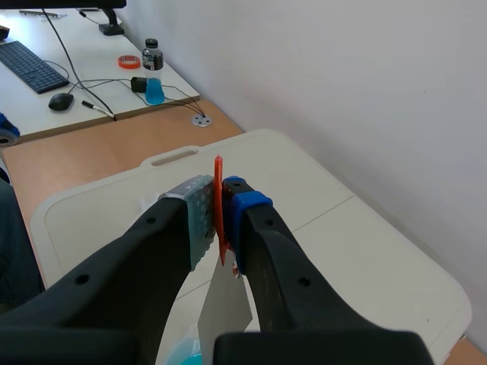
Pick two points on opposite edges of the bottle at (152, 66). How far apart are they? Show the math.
True span ≈ 22.8 cm
Opposite edges: (152, 39), (153, 104)
Span in the image = √((153 − 152)² + (104 − 39)²) = 65 px
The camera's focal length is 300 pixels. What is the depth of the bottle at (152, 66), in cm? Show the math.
Distance from the camera = focal length × true span ÷ span in the image = 300 × 22.8 ÷ 65 = 105.2 cm
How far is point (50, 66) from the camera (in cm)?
115.7
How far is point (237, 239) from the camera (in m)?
0.10
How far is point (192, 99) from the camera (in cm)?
118.4
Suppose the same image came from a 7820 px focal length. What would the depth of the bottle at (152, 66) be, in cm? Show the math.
Distance from the camera = focal length × true span ÷ span in the image = 7820 × 22.8 ÷ 65 = 2743.0 cm
